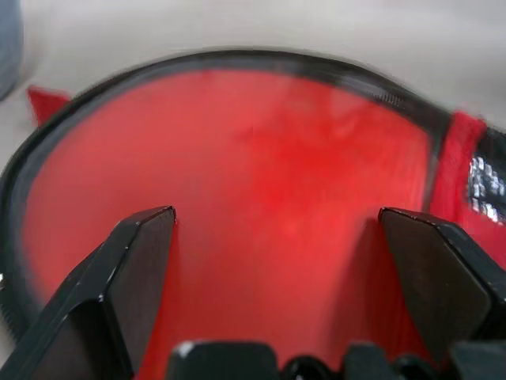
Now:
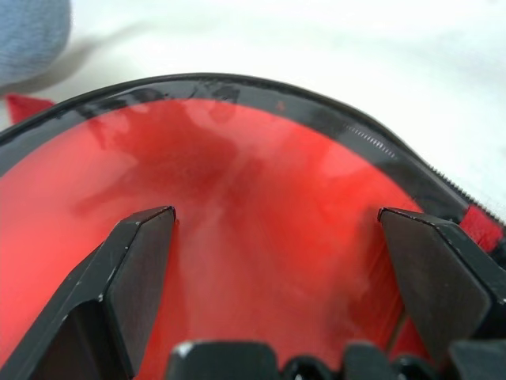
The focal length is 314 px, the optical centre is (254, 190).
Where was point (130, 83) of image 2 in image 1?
[139, 66]
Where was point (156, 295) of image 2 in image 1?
on the gripper
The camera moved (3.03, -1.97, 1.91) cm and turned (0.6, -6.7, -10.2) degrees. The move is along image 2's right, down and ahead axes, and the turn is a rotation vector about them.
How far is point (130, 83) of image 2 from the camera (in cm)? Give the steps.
Match in image 1: (139, 66)
Lens distortion: small
Corrected for the turn = (139, 66) rotated by (-0.6, 6.7, 10.2) degrees = (202, 59)
Disparity in x = 202 - 130 = 72 px
Pixels from centre = 202 - 254 = -52 px
Depth = (focal length * move right - pixels from centre * move ahead) / disparity = (314 * 3.03 - (-52) * 1.91) / 72 = (951.42 - (-99.32)) / 72 = 1050.74 / 72 = 14.6 cm
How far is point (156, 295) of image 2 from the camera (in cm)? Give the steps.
Match in image 1: it moves with the camera, so can't triangulate
Estimated depth ≈ 8.8 cm
